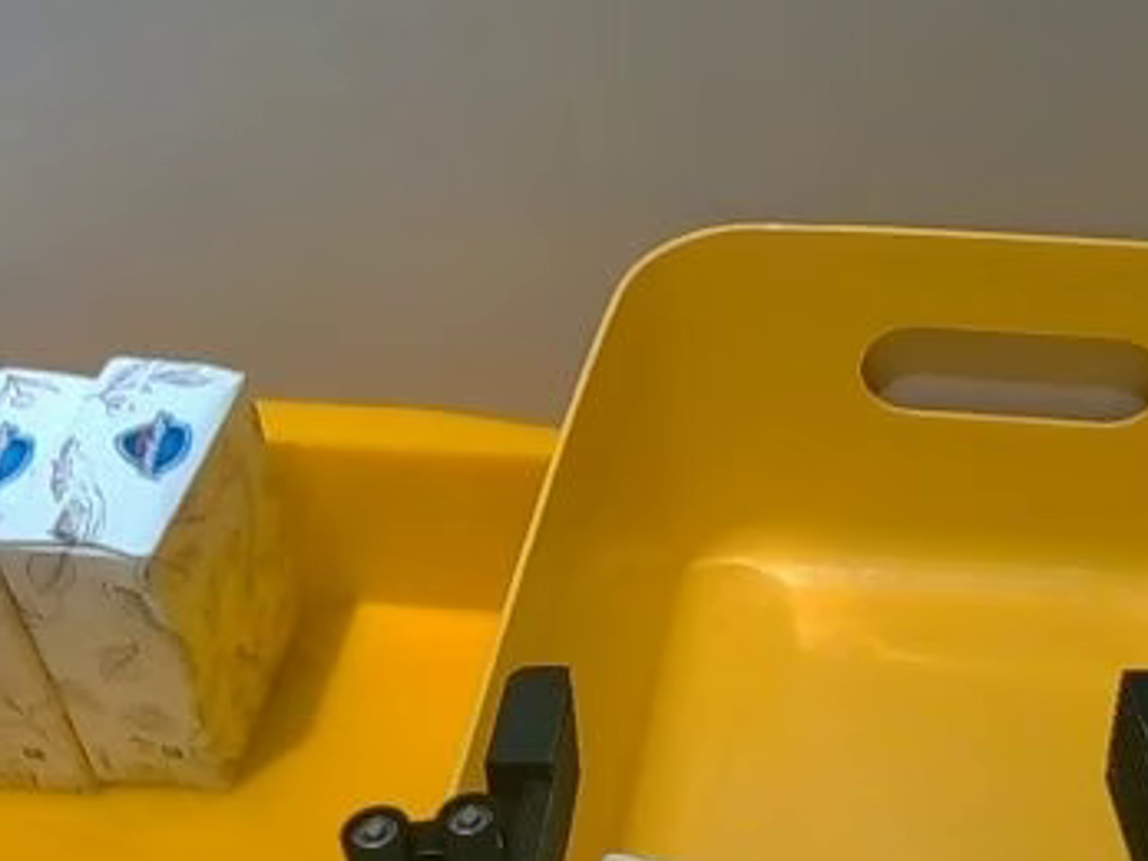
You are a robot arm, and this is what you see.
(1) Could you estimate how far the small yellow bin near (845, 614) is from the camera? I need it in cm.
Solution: The small yellow bin near (845, 614) sits about 39.0 cm away.
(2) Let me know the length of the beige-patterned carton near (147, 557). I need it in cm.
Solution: It's 10.9 cm long.
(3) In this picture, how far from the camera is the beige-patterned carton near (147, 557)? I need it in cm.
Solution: Its depth is about 27.6 cm.
